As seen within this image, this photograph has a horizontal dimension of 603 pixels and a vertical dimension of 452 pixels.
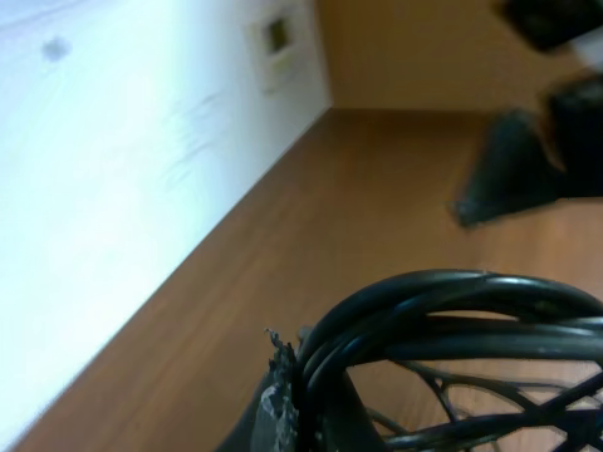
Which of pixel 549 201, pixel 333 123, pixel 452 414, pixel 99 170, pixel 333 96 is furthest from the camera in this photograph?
pixel 333 96

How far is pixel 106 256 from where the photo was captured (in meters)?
0.53

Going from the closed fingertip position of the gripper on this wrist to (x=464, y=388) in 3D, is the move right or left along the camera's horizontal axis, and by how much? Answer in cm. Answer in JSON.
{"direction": "right", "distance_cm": 16.1}

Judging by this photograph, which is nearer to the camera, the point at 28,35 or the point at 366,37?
the point at 28,35

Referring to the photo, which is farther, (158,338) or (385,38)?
(385,38)

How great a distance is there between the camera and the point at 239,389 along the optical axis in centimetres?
45.5

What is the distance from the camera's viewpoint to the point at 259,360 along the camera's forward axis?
0.48 meters

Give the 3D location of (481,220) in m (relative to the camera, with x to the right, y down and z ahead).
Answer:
(0.102, -0.003, 0.226)

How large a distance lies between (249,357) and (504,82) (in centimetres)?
71.1

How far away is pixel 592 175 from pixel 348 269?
1.208 feet

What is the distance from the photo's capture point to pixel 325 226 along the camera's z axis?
0.65 metres

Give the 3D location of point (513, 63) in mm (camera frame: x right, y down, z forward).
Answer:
(407, -313, 766)

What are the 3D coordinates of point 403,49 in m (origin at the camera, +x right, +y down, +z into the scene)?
(0.215, -0.370, 0.847)

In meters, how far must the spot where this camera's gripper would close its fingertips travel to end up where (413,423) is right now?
0.34

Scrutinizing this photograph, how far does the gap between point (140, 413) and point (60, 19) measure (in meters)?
0.44

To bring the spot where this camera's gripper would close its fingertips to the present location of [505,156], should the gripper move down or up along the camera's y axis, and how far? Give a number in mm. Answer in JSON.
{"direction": "up", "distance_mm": 73}

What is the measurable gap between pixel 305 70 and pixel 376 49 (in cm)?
15.9

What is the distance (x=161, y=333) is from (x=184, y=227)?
172mm

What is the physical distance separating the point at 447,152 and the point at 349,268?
32.8 cm

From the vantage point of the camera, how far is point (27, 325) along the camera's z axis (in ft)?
1.51

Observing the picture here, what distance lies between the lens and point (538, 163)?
23.1 centimetres

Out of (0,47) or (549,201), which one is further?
(0,47)

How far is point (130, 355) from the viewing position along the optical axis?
526 millimetres

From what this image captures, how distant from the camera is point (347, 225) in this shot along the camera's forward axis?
635mm

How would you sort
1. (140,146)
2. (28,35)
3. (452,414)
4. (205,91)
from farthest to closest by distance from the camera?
(205,91)
(140,146)
(28,35)
(452,414)

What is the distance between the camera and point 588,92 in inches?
8.00

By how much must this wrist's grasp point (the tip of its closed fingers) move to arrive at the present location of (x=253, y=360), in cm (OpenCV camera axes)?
(-5.9, 12.5, 38.5)
